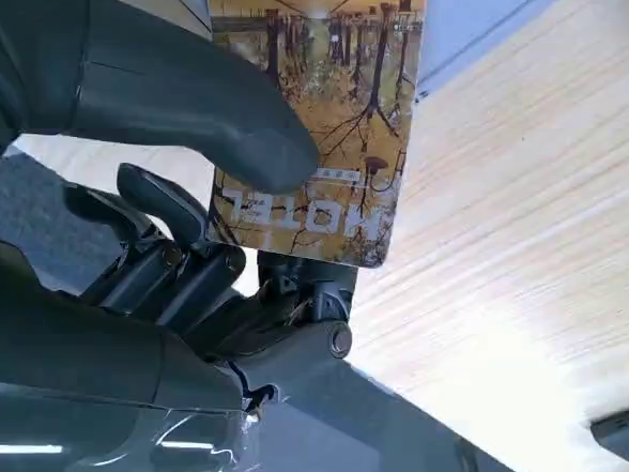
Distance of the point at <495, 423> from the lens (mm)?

The point at <495, 423> sits about 333 mm away.

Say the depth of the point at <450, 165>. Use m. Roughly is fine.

Approximately 0.18 m.

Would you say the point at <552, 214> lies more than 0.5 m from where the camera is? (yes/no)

no

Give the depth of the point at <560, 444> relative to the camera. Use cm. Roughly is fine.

Roughly 35 cm from the viewpoint.

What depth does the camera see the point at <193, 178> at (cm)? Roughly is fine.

Roughly 19 cm.

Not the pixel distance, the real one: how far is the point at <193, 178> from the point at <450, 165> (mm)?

Somewhere around 105 mm.

